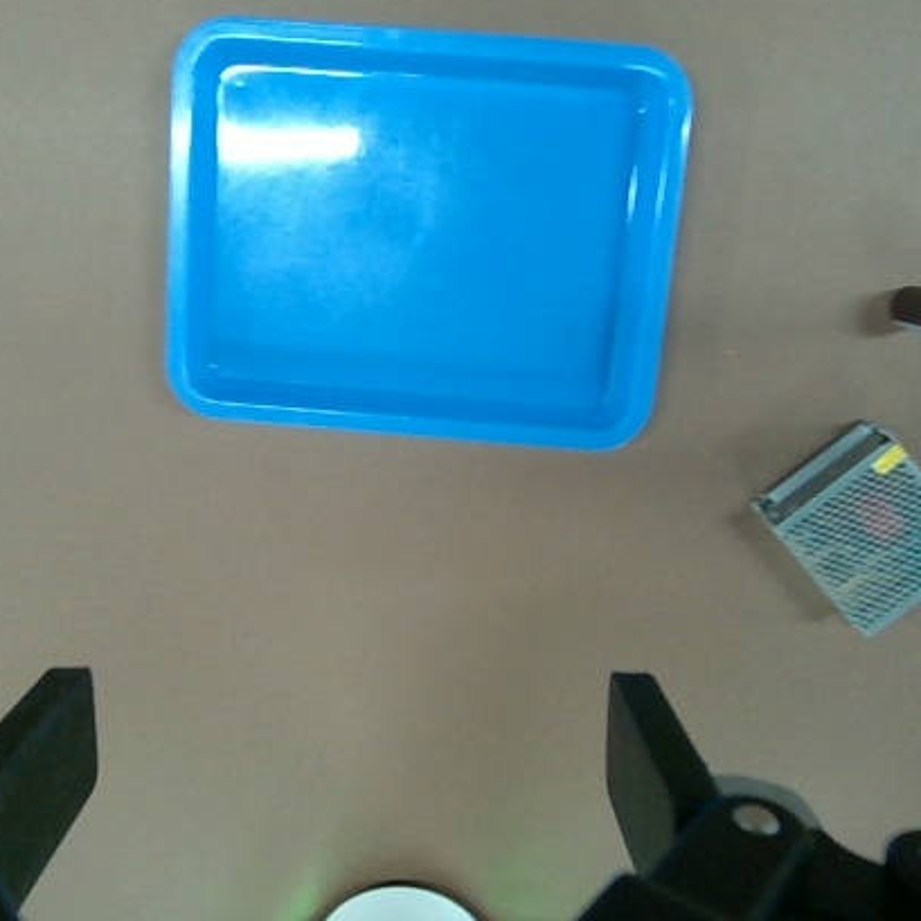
Tell me the distance from the camera to the blue tray. -> ~603mm.
Can you estimate how wide the blue tray actually is? -> ~332mm.
